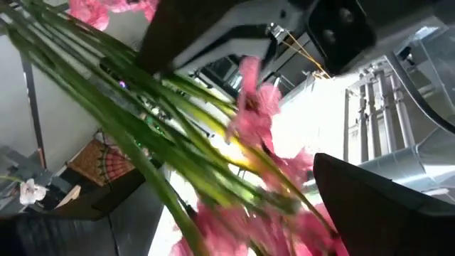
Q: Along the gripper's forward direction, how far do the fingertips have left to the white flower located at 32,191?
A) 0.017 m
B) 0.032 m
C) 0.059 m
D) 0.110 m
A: D)
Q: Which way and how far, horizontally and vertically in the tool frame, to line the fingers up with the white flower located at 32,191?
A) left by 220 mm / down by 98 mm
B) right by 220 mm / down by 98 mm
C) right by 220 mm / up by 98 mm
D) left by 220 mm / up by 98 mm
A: A)
